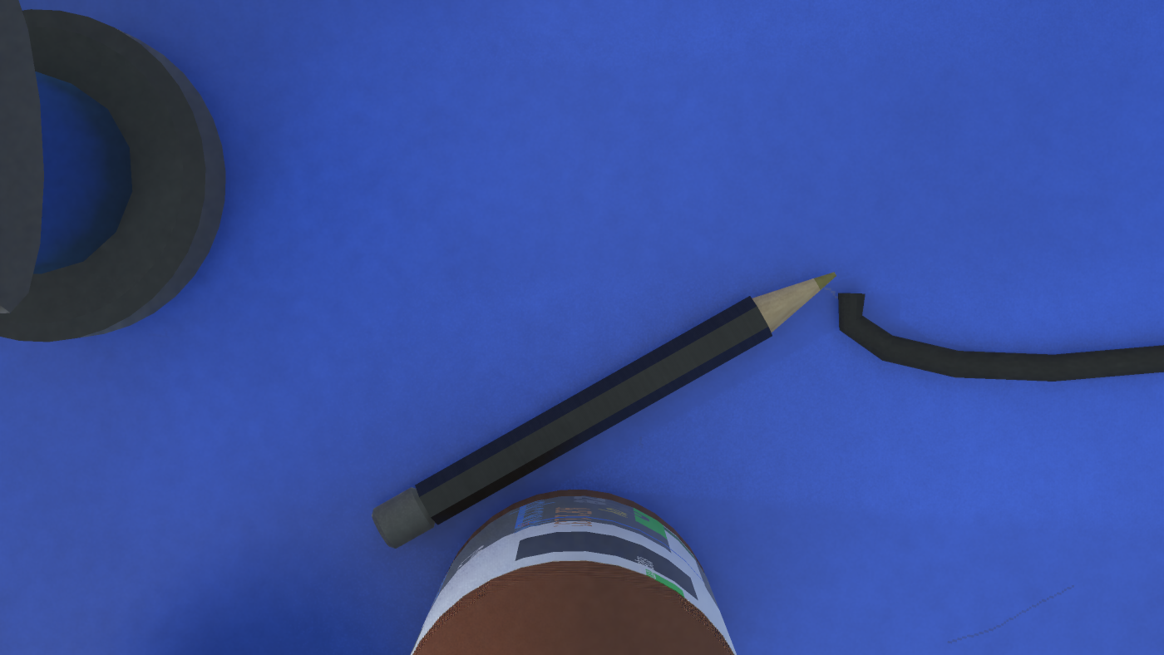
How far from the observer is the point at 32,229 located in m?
0.351

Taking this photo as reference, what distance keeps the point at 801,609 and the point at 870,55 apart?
12.4cm

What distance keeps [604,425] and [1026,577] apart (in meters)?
0.101

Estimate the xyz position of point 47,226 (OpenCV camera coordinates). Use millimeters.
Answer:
(-96, -18, 414)

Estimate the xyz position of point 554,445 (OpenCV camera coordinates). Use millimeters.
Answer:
(-6, 26, 501)

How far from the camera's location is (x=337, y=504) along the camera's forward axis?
0.511 m

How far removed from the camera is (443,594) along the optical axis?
1.414ft

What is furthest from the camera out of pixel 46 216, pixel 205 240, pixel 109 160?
pixel 205 240

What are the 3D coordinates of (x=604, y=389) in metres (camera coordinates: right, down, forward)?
(0.005, 0.014, 0.502)

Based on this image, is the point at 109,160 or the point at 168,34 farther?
the point at 168,34

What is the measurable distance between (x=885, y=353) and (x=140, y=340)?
6.51 inches

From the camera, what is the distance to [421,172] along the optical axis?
50.9cm

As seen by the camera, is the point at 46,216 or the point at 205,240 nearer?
the point at 46,216

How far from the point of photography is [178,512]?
1.678ft

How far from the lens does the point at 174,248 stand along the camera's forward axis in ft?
1.562

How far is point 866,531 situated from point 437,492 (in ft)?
0.315

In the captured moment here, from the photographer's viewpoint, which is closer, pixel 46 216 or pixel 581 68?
pixel 46 216

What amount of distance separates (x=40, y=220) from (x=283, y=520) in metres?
0.168

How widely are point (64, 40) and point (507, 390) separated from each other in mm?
122

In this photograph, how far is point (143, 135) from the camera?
1.555 feet

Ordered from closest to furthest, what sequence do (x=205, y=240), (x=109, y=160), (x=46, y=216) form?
(x=46, y=216) → (x=109, y=160) → (x=205, y=240)

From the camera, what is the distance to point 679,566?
0.436 m

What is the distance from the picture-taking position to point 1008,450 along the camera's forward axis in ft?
1.676
